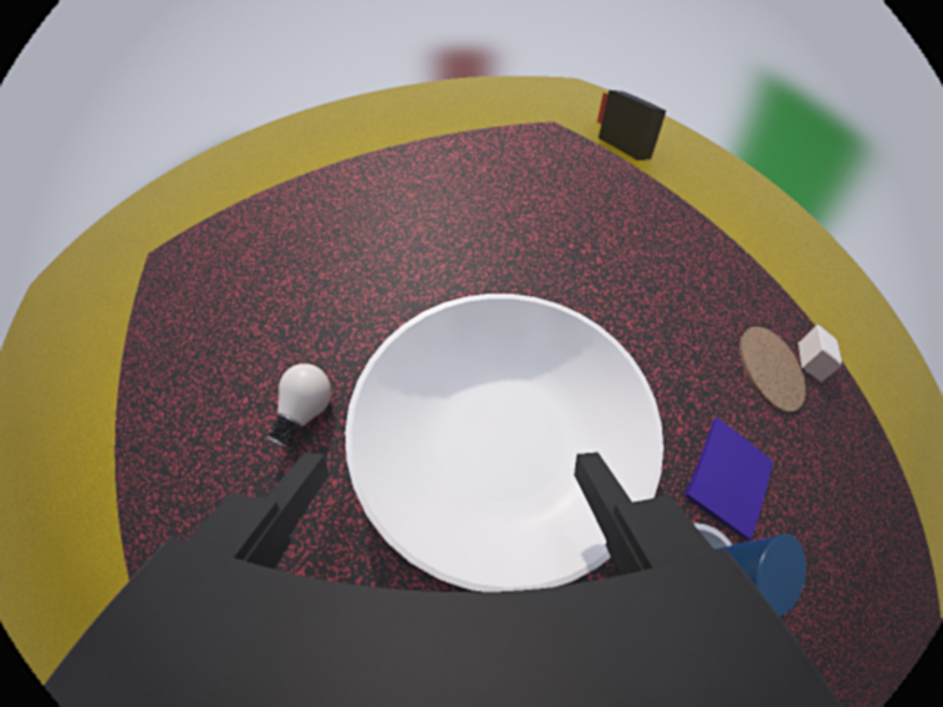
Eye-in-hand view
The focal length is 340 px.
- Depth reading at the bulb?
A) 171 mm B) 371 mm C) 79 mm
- A) 171 mm
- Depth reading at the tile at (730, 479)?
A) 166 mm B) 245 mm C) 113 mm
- A) 166 mm
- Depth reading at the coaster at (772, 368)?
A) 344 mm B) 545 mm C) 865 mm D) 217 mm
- D) 217 mm
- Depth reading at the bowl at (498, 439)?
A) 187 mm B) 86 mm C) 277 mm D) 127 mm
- A) 187 mm
